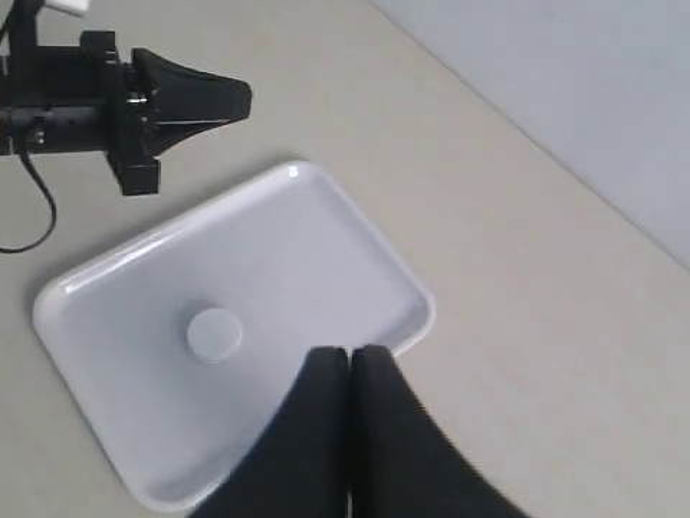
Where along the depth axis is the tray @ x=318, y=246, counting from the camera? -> Depth: 58.1 centimetres.
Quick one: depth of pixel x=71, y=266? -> That's 54.4 centimetres.
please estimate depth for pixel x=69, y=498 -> Roughly 47.3 centimetres.
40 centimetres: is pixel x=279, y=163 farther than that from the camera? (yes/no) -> Yes
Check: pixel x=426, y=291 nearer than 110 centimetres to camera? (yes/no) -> Yes
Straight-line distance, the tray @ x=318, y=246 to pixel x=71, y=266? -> Close to 19.1 centimetres.
